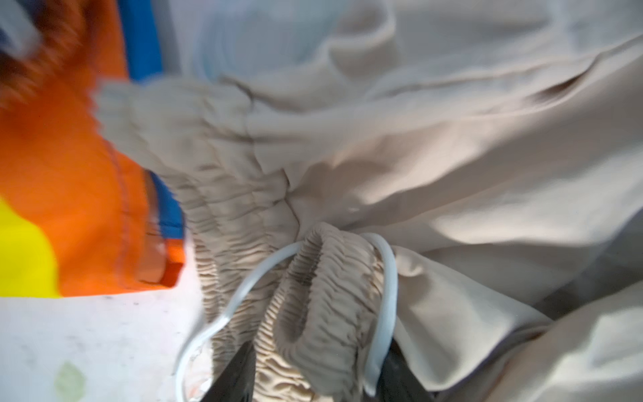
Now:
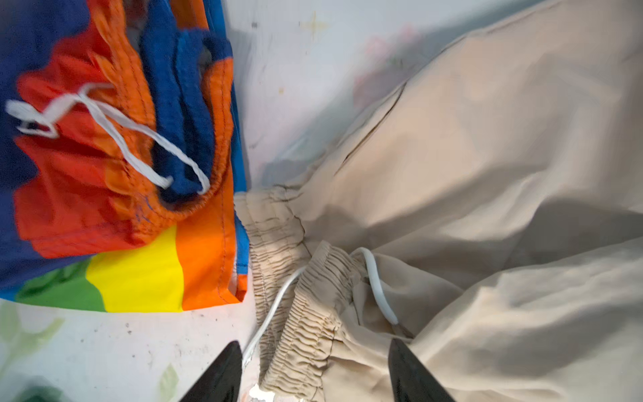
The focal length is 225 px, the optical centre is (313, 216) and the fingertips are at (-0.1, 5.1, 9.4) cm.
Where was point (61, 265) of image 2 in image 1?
out of view
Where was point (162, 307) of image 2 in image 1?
[22, 290]
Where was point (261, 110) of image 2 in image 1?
out of view
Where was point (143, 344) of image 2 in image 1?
[9, 337]
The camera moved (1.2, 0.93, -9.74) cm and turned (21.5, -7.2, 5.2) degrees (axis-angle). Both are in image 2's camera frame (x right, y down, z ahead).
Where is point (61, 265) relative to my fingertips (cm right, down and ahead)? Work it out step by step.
In image 1: out of view, so can't triangulate
Depth by eye: about 17.4 cm
Right of the camera: about -19.5 cm
Down from the camera: about 3.5 cm
From the fingertips = (right, down, depth) - fingertips = (-19.5, 3.5, 17.4) - (-0.1, 5.1, 9.4) = (-19.4, -1.6, 8.0) cm
Between the fingers? no
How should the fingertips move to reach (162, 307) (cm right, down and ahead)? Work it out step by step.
In image 1: (22, 290)
Lens distortion: small
Without the rotation = (22, 290) rotated by (-21.5, 7.2, -5.2) degrees = (45, 410)
Parallax in x = 45 - 162 = -117 px
Pixels from centre = 45 - 313 = -268 px
Depth = (focal length * move right - pixels from centre * move ahead) / parallax = (225 * 1.2 - (-268) * (-9.74)) / (-117) = (270 - 2610.32) / (-117) = -2340.32 / (-117) = 20.0 cm
Right of the camera: about -13.4 cm
Down from the camera: about 7.5 cm
From the fingertips = (right, down, depth) - fingertips = (-13.4, 7.5, 20.0) - (-0.1, 5.1, 9.4) = (-13.3, 2.4, 10.6) cm
Between the fingers? no
